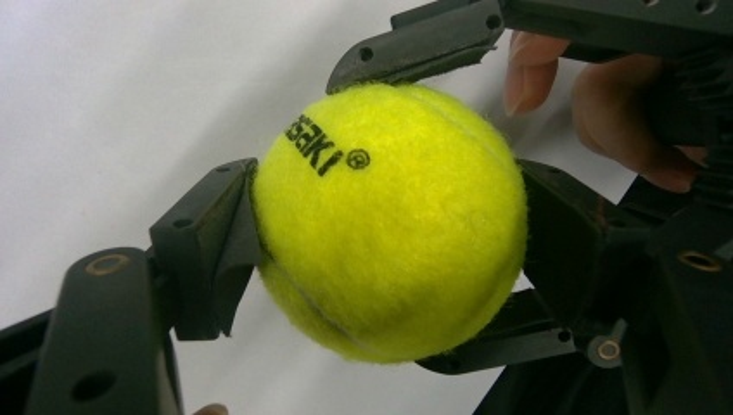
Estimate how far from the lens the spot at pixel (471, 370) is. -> About 0.097 m from the camera.
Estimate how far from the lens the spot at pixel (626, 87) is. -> About 0.121 m from the camera.
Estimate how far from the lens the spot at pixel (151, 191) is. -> About 0.153 m from the camera.
